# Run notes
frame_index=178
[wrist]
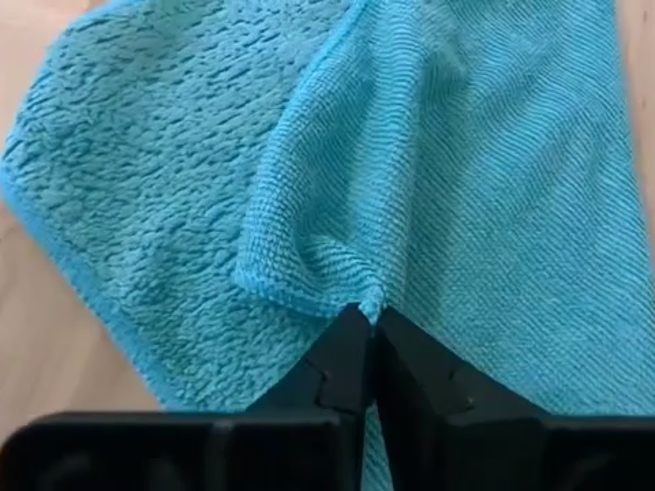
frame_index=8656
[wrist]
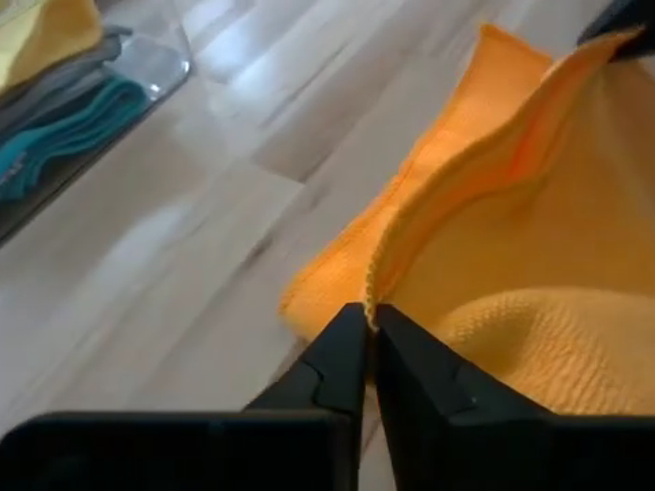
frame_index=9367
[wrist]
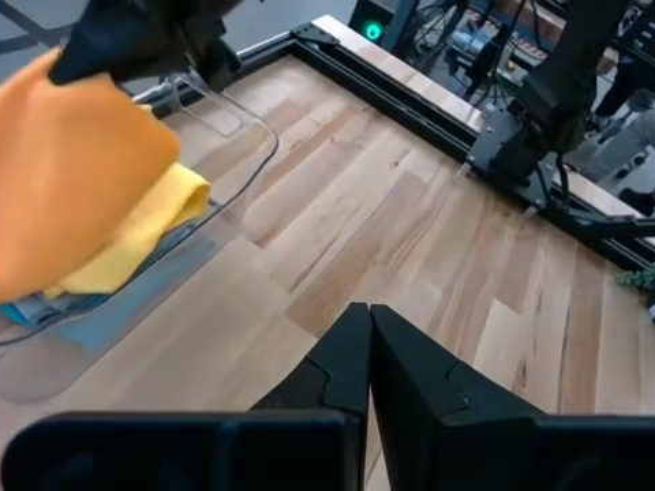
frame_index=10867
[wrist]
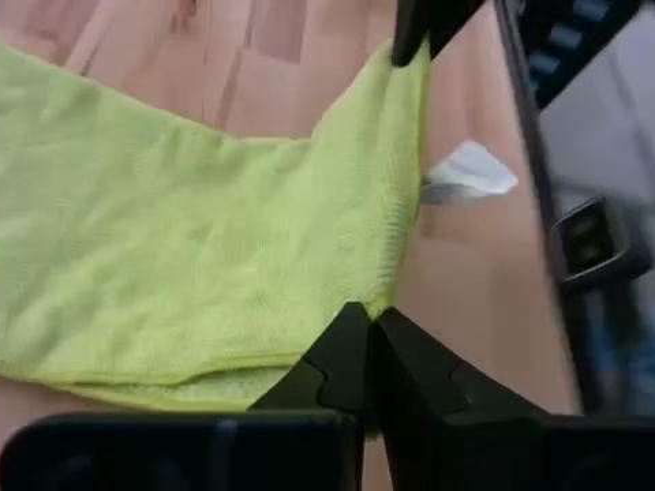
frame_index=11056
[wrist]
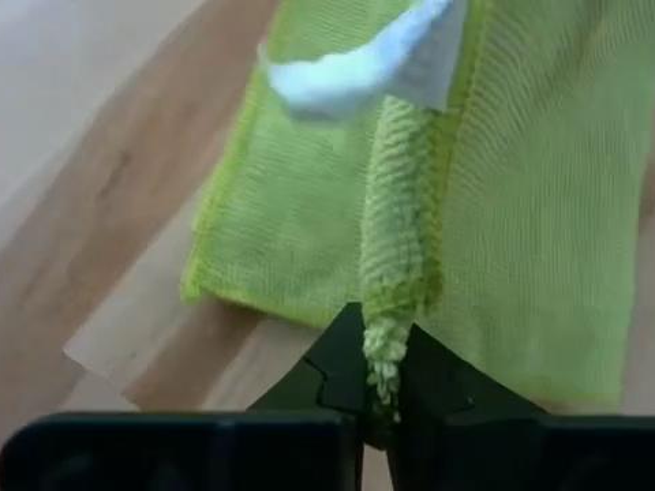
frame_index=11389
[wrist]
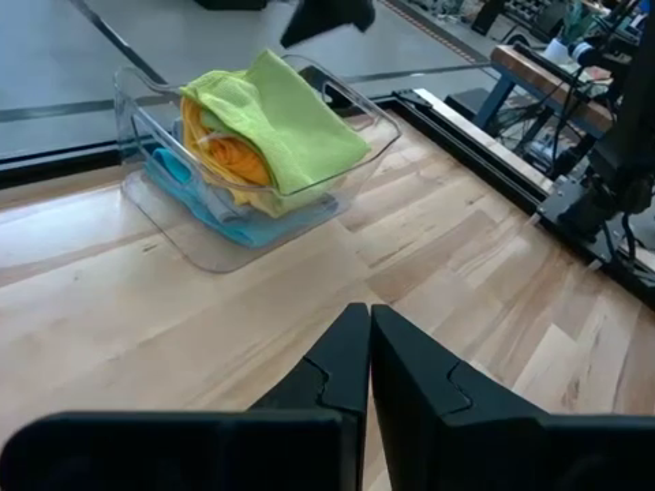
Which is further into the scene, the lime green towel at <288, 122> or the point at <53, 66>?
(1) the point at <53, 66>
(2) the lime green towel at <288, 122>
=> (1)
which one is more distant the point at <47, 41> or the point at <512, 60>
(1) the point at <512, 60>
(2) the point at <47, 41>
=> (2)
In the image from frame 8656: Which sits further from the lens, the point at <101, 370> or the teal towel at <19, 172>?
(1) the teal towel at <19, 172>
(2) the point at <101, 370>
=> (1)
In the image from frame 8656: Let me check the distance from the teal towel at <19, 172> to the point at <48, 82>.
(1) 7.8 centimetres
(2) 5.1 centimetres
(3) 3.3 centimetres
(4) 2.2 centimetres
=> (2)
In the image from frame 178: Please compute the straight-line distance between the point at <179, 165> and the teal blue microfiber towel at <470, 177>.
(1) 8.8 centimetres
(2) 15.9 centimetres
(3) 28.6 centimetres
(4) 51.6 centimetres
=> (1)
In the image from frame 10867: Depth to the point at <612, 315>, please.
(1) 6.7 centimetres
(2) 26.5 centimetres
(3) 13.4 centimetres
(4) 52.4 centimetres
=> (2)
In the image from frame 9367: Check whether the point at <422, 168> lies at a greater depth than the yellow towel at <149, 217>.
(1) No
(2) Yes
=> (2)
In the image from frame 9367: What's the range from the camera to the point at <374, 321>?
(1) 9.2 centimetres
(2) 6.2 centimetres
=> (1)
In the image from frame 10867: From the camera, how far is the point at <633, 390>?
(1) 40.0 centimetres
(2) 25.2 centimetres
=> (2)
